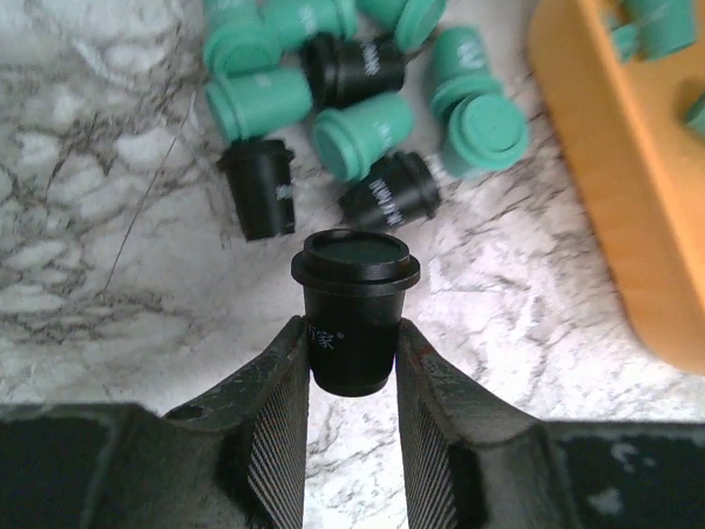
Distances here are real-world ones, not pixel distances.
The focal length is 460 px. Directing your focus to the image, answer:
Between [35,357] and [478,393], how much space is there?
0.210 metres

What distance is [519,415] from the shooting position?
7.4cm

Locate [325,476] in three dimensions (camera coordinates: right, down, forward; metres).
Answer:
(-0.013, 0.101, 0.216)

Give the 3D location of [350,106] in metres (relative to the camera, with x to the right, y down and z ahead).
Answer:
(-0.001, -0.077, 0.224)

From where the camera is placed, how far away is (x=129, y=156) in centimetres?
22.5

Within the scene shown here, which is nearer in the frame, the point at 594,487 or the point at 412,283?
the point at 594,487

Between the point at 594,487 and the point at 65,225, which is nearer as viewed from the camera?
the point at 594,487

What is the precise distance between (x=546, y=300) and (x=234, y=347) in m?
0.161

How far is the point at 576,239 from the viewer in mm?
245

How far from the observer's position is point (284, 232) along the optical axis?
0.208m

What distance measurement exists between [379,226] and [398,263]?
0.092 m

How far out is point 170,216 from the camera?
22.4 centimetres

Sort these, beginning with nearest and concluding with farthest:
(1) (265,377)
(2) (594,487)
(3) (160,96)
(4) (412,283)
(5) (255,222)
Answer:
1. (2) (594,487)
2. (1) (265,377)
3. (4) (412,283)
4. (5) (255,222)
5. (3) (160,96)

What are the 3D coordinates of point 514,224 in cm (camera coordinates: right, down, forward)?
(8.6, -2.1, 24.2)

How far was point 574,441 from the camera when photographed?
0.108 ft

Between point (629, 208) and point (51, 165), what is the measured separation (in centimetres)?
27.0

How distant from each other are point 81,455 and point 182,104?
0.750 feet

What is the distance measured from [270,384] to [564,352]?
0.195 meters

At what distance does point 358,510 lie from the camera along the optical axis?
21.6cm

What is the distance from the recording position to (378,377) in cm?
13.3

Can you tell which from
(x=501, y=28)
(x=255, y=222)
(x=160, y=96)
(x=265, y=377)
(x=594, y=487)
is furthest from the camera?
(x=501, y=28)

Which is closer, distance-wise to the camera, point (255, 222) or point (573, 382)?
point (255, 222)

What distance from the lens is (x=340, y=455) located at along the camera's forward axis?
0.716 ft
